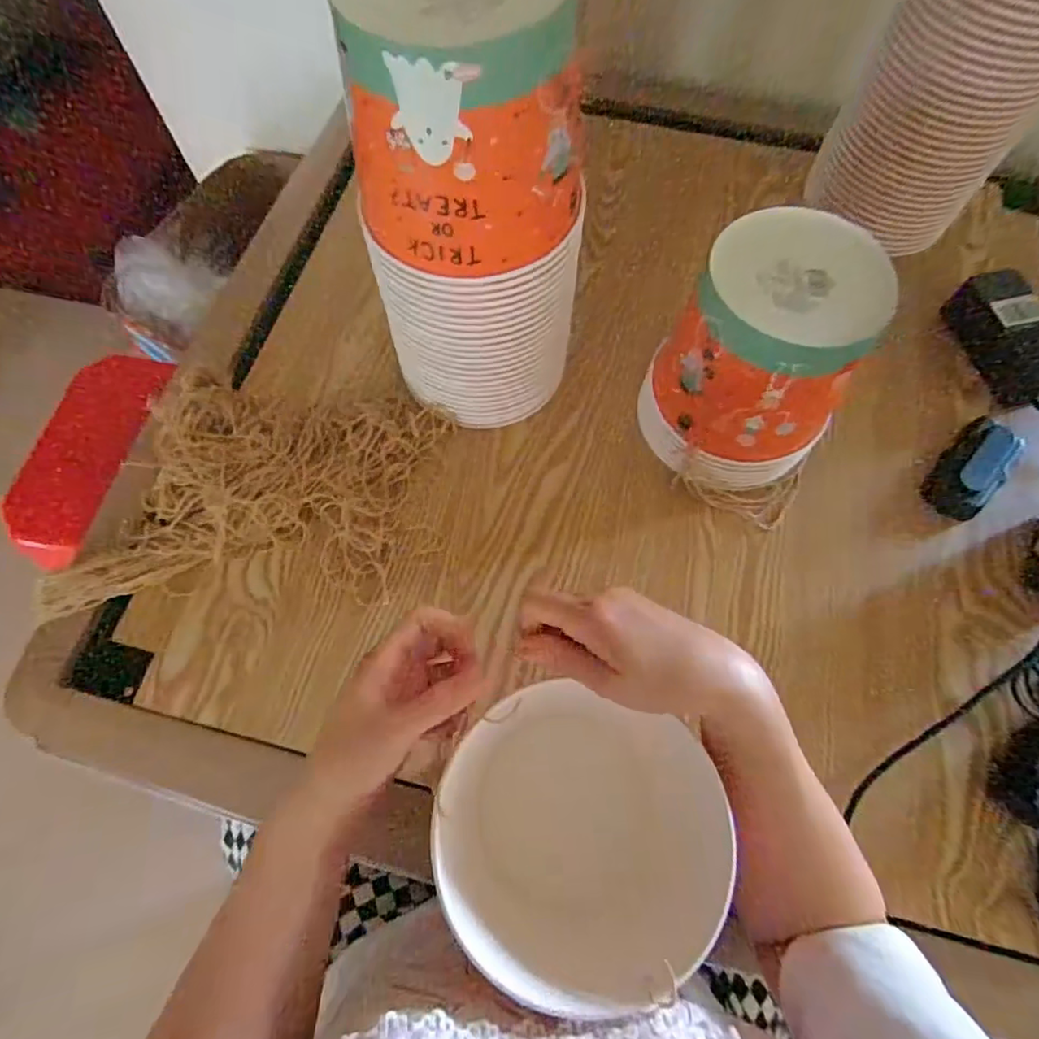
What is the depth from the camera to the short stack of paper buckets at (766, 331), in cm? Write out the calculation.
Edges: (836, 215), (697, 478)
True size parallel to the image plane ~ 25.3 cm
Size in the image = sqrt((836 - 697)**2 + (478 - 215)**2) = 297 px
Focal length ~ 590 px
Depth = focal length * true size / size in the image = 590 * 25.3 / 297 = 50.3 cm
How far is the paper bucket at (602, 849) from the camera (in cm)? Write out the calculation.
Edges: (578, 682), (578, 1023)
True size parallel to the image plane ~ 21.7 cm
Size in the image = 1023 - 682 = 341 px
Depth = focal length * true size / size in the image = 590 * 21.7 / 341 = 37.5 cm
